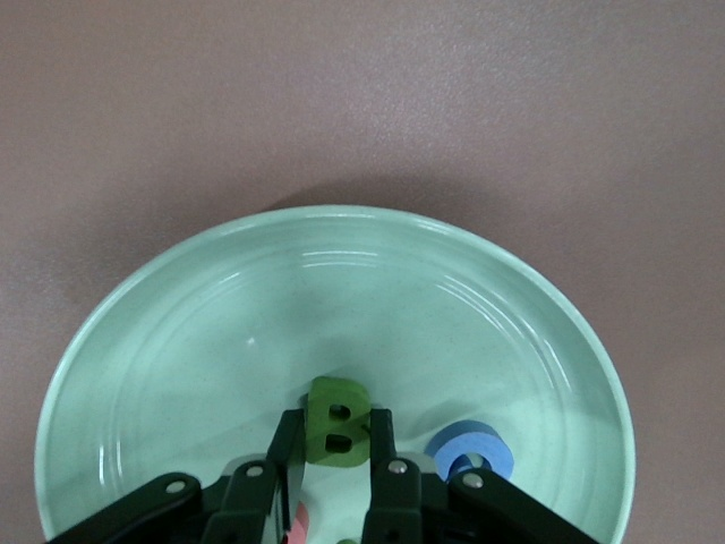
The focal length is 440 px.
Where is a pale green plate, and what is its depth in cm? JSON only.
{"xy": [182, 371], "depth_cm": 15.8}
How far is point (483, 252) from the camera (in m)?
0.13
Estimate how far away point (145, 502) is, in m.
0.10
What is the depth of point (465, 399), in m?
0.16
